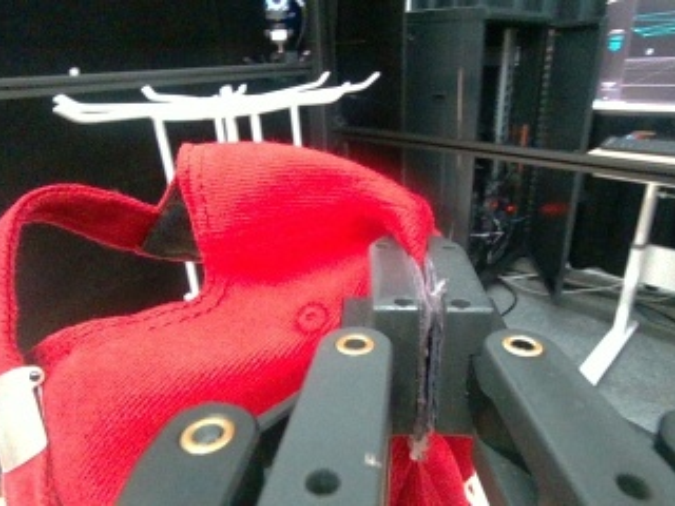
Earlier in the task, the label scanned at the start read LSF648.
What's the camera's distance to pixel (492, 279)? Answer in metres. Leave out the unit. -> 2.08
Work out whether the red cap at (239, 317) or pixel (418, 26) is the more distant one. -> pixel (418, 26)
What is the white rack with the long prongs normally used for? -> Hanging things on
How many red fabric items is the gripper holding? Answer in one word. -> One
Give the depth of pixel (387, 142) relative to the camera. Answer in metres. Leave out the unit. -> 1.45
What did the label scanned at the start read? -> The label read LSF648.
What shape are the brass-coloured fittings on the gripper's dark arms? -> Round rings
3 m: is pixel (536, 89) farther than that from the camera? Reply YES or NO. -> NO
